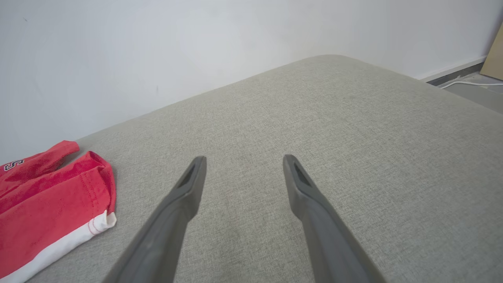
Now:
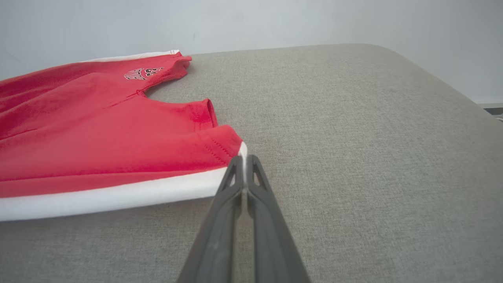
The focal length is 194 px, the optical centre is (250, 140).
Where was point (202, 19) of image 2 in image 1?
[161, 72]
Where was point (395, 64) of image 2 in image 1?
[347, 70]
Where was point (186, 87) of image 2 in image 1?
[158, 149]
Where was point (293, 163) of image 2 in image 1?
[281, 201]
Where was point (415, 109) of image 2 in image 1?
[377, 109]
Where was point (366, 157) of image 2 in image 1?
[348, 174]
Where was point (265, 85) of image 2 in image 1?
[234, 125]
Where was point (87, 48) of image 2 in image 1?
[53, 129]
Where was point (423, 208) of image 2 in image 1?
[416, 210]
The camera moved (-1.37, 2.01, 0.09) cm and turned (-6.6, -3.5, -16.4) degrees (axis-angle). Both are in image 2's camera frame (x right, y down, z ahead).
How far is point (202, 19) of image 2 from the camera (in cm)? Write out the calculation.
In image 1: (161, 72)
Lens distortion: small
With the camera's turn undone = (161, 72) rotated by (6.6, 3.5, 16.4) degrees = (197, 26)
Disparity in y = 26 − 19 = 7 px, too small to triangulate
Depth ≈ 49.2 cm
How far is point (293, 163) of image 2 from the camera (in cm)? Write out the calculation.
In image 1: (281, 201)
Lens distortion: small
With the camera's turn undone = (281, 201) rotated by (6.6, 3.5, 16.4) degrees = (277, 186)
Disparity in y = 186 − 163 = 23 px
Pixels from centre = 186 − 140 = 46 px
Depth = (focal length × move down − pixels from centre × move ahead) / disparity = (194 × 2.01 − 46 × 0.09) / 23 = (389.94 − 4.14) / 23 = 385.8 / 23 = 16.8 cm
